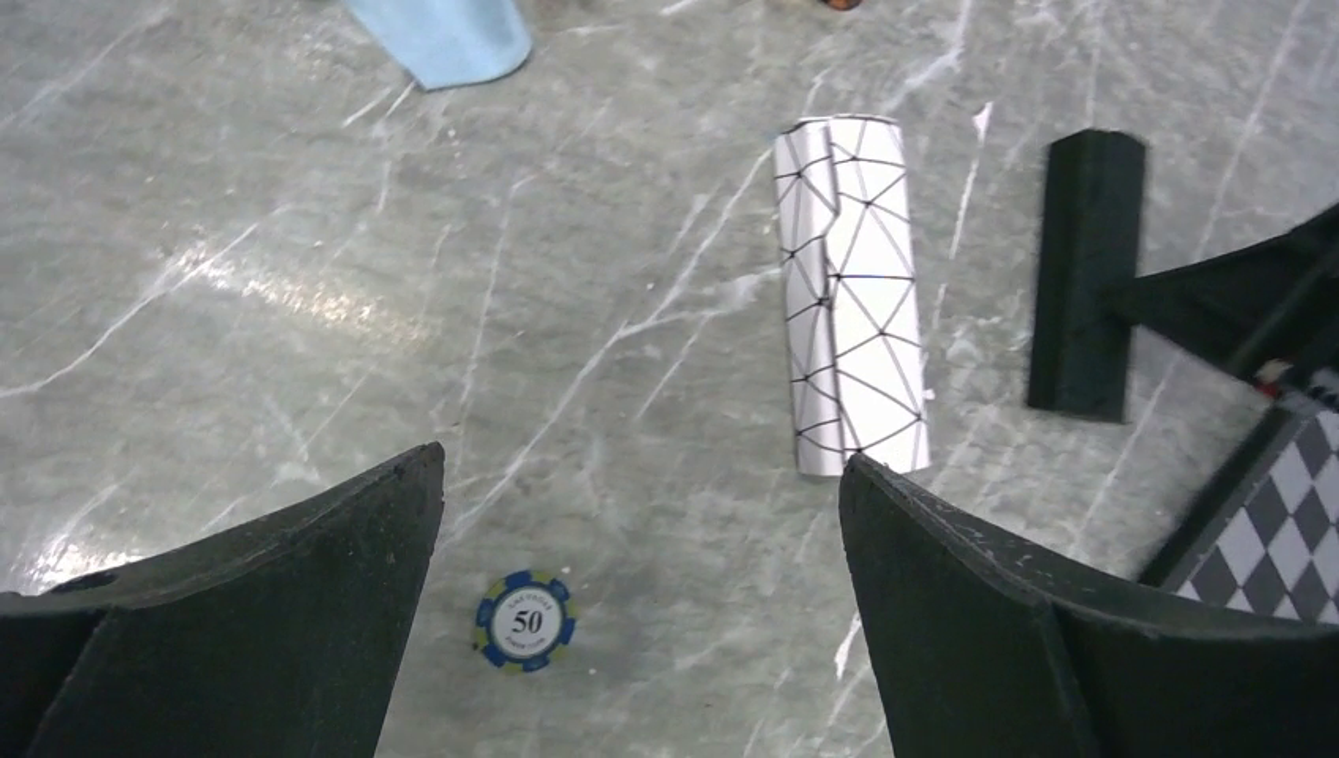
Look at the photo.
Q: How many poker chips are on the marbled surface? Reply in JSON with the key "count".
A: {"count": 1}
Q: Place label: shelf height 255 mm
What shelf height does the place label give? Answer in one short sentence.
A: The label gives a shelf height of 255 mm.
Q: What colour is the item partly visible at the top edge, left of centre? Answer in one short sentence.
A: It is light blue.
Q: Teleop here, how wide is the blue-rimmed poker chip seen at (526, 621) so I can set the jaws? (Unit: centimeters) Number only.
A: 4.0
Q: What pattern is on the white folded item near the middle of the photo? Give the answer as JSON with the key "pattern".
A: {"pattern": "black lines forming triangles"}
